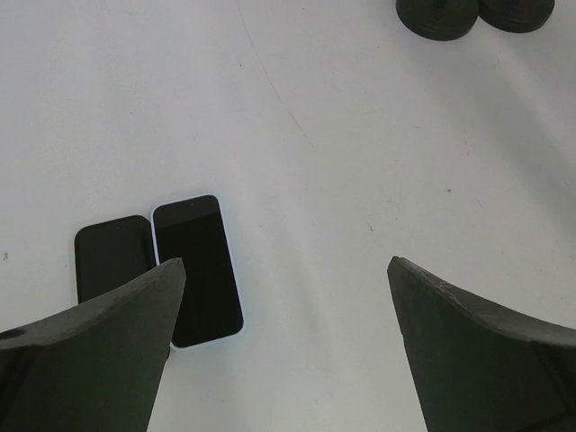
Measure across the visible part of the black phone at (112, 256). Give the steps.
Actual span ≈ 7.6 cm
Edge pixels: (76, 266), (153, 247)
Span in the image = √((153 - 76)² + (266 - 247)²) = 79 px
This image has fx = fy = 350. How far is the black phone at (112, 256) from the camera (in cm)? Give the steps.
Depth = focal length × actual span / span in the image = 350 × 7.6 / 79 = 33.7 cm
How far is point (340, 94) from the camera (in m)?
0.439
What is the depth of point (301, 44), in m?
0.465
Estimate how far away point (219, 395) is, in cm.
31.9
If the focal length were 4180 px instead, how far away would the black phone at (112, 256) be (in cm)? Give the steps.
Depth = focal length × actual span / span in the image = 4180 × 7.6 / 79 = 402.1 cm
